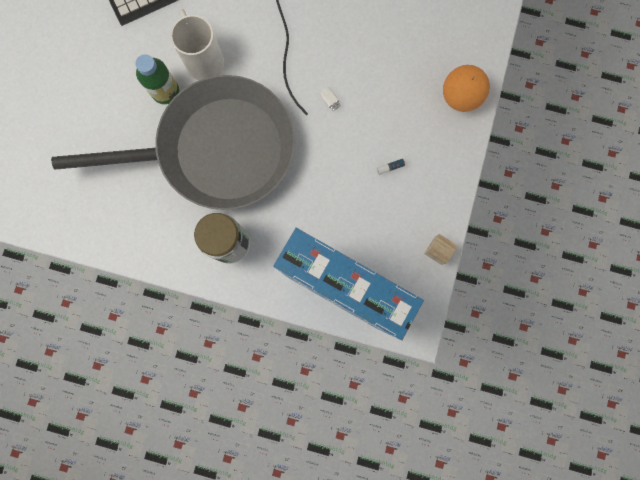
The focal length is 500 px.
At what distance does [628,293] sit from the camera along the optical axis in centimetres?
179.3

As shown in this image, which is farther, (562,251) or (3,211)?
(562,251)

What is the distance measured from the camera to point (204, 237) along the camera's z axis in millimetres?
757

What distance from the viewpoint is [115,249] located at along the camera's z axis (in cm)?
88.2

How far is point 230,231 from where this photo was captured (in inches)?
29.86

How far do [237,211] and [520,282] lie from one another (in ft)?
4.169

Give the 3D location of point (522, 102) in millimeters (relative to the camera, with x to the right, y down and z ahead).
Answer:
(761, -517, 1879)

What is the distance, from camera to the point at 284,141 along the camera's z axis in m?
0.888

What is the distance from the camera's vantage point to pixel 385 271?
87.9 centimetres

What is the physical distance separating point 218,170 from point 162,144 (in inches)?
4.11

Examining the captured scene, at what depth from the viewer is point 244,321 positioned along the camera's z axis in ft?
5.830

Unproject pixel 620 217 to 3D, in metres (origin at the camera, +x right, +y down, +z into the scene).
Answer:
(1.098, -0.082, 1.827)

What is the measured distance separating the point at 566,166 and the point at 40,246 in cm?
172.9

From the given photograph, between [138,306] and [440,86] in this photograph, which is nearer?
[440,86]

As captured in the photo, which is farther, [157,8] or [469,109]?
[157,8]

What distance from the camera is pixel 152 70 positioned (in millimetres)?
815

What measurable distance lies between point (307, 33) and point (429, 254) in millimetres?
467
